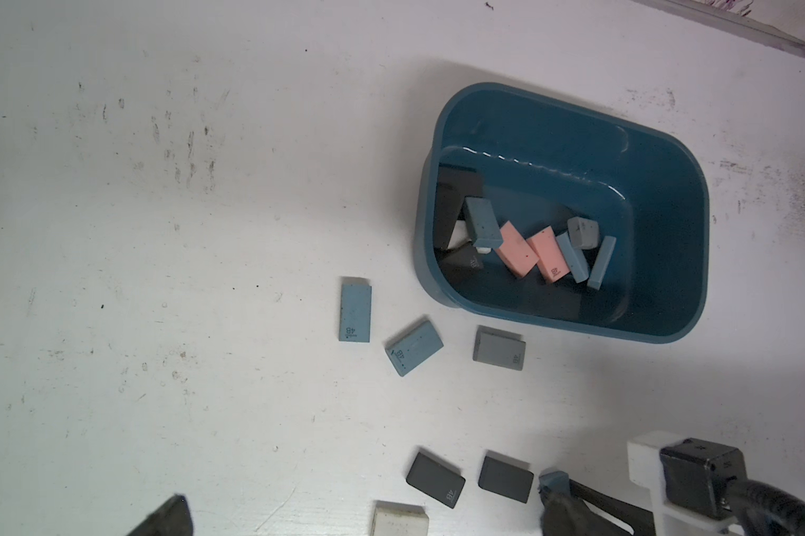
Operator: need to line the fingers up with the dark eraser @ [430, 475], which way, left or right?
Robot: right
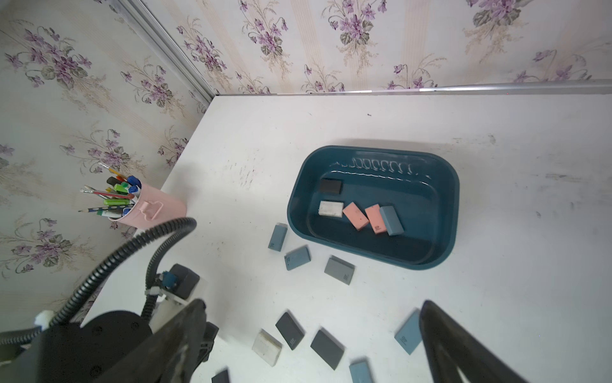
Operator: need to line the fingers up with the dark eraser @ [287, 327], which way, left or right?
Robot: left
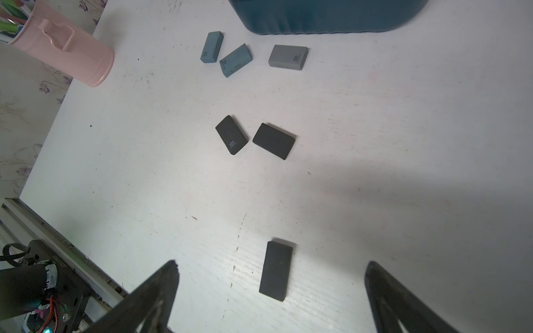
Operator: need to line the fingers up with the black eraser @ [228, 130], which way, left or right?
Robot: left
